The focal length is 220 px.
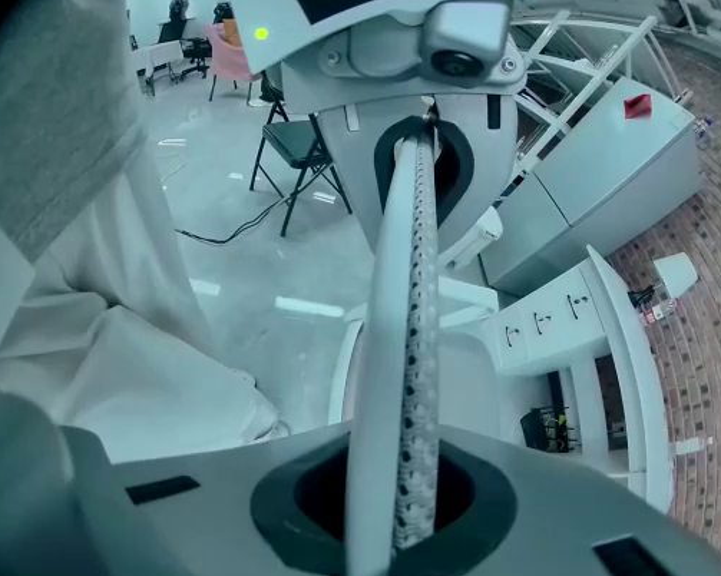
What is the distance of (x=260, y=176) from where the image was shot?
128.3 cm

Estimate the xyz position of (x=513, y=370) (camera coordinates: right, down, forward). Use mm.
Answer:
(828, 440, 938)

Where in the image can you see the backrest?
[463,291]

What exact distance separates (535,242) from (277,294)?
4.546 ft

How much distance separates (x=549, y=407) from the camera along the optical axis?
95.3cm

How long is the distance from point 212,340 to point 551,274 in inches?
75.35

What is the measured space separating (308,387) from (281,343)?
0.207m

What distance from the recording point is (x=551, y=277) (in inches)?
44.88

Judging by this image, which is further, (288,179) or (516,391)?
(288,179)

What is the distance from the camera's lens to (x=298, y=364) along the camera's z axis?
31.77 inches

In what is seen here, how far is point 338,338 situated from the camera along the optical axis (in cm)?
89.8

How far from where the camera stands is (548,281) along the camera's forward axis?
118.6 cm

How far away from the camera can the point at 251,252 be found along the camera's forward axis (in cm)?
100.5

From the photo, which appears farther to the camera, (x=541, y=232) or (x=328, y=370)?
(x=541, y=232)

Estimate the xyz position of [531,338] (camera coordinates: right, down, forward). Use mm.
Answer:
(799, 227, 808)

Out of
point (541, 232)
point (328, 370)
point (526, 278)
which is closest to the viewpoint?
point (328, 370)

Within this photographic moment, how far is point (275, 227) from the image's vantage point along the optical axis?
3.656ft

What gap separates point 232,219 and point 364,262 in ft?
2.431
